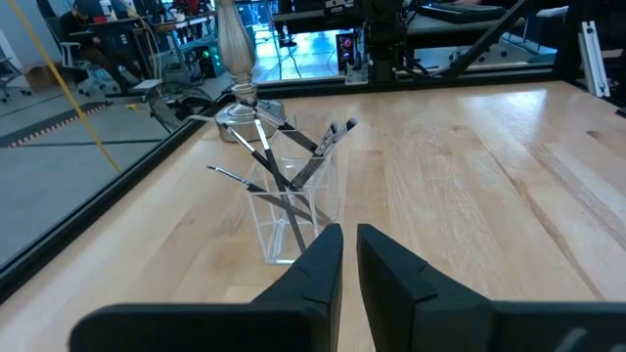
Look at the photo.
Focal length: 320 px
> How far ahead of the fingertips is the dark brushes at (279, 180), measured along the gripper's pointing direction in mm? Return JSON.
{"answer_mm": 173}
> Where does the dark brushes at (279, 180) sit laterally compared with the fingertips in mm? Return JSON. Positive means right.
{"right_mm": -44}
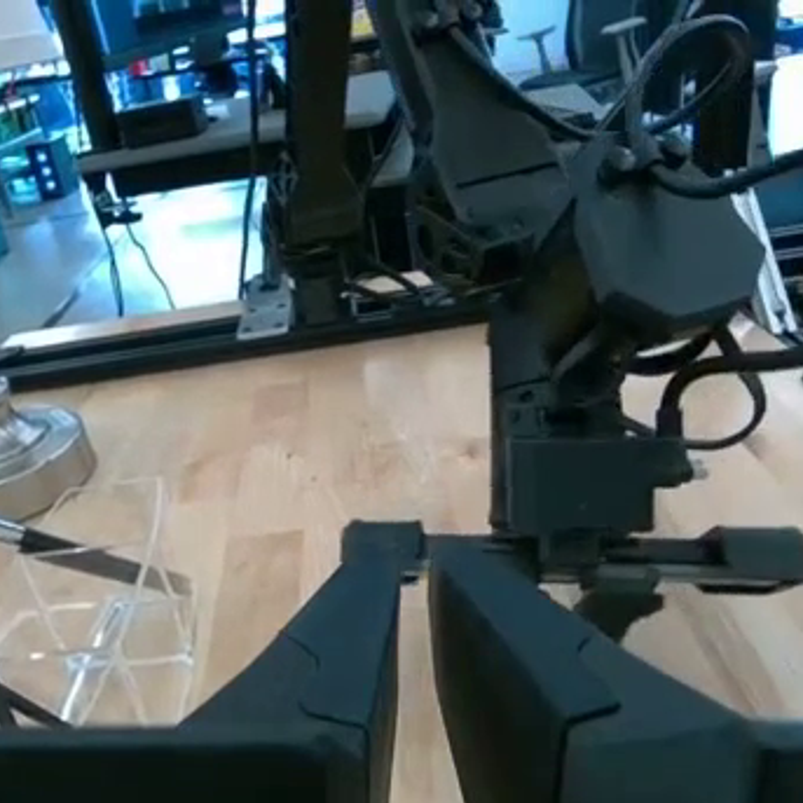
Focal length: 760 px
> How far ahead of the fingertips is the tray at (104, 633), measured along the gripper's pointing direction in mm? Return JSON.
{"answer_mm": 257}
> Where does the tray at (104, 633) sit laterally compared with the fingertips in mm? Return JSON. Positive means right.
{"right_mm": -137}
